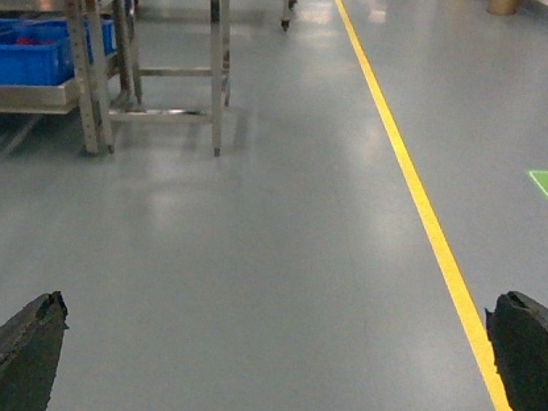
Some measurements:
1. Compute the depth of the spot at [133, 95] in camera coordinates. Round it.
~9 ft.
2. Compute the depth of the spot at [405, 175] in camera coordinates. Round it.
~7 ft.
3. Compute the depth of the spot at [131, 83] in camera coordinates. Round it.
~9 ft.
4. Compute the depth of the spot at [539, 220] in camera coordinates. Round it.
~6 ft.
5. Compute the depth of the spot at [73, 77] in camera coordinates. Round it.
~7 ft.
